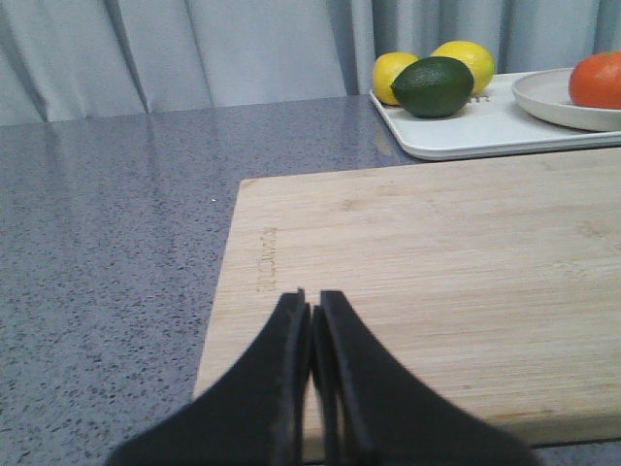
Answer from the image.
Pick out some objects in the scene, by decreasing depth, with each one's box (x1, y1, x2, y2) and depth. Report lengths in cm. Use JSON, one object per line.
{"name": "white plate", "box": [512, 68, 621, 131], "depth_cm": 54.8}
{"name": "yellow lemon", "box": [432, 41, 496, 93], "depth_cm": 54.7}
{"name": "yellow lemon", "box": [373, 51, 418, 105], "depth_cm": 54.7}
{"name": "white plate", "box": [371, 73, 621, 161], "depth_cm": 48.6}
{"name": "red tomato", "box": [569, 50, 621, 109], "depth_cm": 45.5}
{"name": "wooden cutting board", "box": [195, 149, 621, 444], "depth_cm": 23.1}

